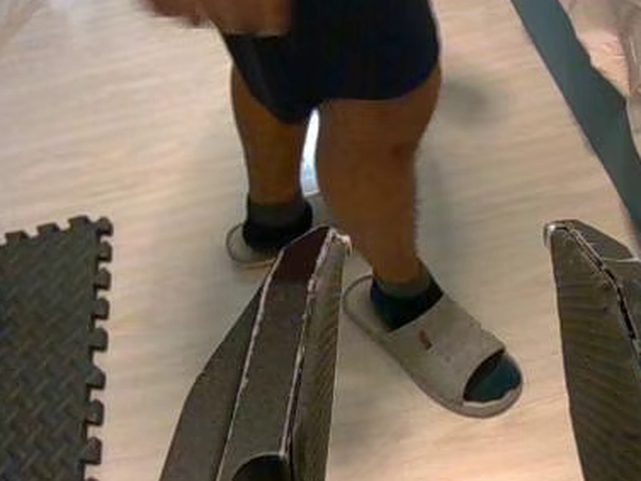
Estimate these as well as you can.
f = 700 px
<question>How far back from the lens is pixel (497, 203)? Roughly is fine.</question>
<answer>40 inches</answer>
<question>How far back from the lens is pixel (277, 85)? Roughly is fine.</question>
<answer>22 inches</answer>
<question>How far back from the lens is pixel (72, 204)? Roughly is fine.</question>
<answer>46 inches</answer>
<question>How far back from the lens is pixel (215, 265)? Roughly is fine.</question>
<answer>41 inches</answer>
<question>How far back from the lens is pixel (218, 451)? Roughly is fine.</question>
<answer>3 inches</answer>
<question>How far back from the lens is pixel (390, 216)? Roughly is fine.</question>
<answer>29 inches</answer>
